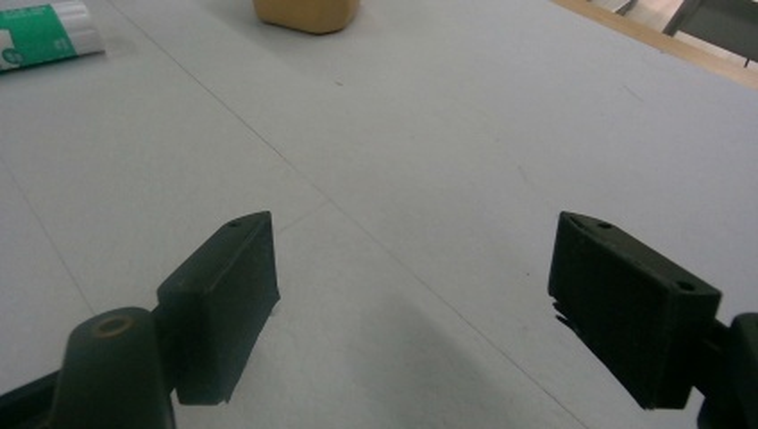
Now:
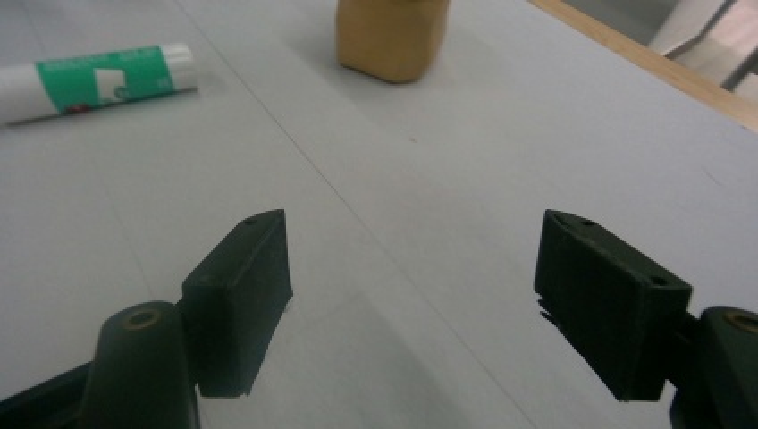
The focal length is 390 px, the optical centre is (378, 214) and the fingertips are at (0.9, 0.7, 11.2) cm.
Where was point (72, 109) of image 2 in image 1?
out of view
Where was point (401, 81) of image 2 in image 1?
[325, 32]
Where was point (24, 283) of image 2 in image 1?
out of view
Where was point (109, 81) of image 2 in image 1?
out of view
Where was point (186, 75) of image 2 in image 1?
[87, 35]
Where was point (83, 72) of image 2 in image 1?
out of view
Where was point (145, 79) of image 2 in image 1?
[39, 41]
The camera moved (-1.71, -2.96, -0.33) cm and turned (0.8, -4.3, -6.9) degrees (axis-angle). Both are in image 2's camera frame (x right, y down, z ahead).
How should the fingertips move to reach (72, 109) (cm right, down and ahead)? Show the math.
Same point in image 1: out of view, so can't triangulate
Depth ≈ 20.2 cm
Right of the camera ≈ -16.0 cm
Down from the camera ≈ -5.5 cm
From the fingertips = (right, down, depth) - fingertips = (-16.0, -5.5, 20.2) - (0.9, 0.7, 11.2) = (-16.9, -6.2, 9.0) cm
Between the fingers? no
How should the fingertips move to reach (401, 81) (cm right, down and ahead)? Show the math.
Same point in image 1: (325, 32)
Lens distortion: small
With the camera's turn undone = (325, 32) rotated by (-0.8, 4.3, 6.9) degrees = (376, 36)
Parallax in y = 36 - 81 = -45 px
Pixels from centre = 36 - 214 = -178 px
Depth = (focal length · move down - pixels from centre · move ahead) / parallax = (390 · (-2.96) - (-178) · (-0.33)) / (-45) = (-1154.4 - 58.74) / (-45) = -1213.14 / (-45) = 27.0 cm
Right of the camera = (x - centre x) · depth / focal length = (401 - 378) · 27.0 / 390 = 1.6 cm
Down from the camera = (y - centre y) · depth / focal length = (81 - 214) · 27.0 / 390 = -9.2 cm
From the fingertips = (right, down, depth) - fingertips = (1.6, -9.2, 27.0) - (0.9, 0.7, 11.2) = (0.7, -9.9, 15.8) cm
Between the fingers? no
